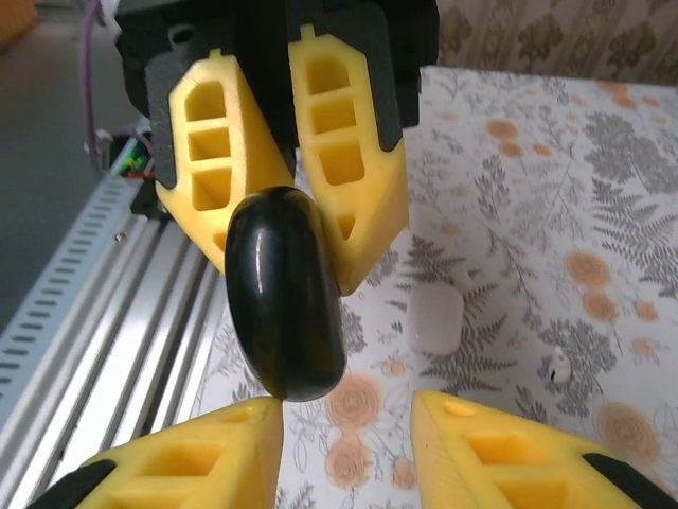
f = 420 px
The pod near (286, 292) further away than the spot at (572, 333)? Yes or no?
no
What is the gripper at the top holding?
It is holding a glossy, black, oblong object.
Assess if the spot at (451, 344) is at a larger distance from the camera than the spot at (241, 263). Yes or no?
yes
How much distance lies between the spot at (451, 344) and the pod near (286, 292), point to point? Use inches. Just the number.
10
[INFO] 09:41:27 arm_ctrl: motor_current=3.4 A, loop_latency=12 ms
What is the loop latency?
12 ms
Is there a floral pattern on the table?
Yes, there is.
Which is closer: the spot at (516, 124), the white charging case near (434, 318)?
white charging case near (434, 318)
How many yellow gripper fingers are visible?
Four fingers
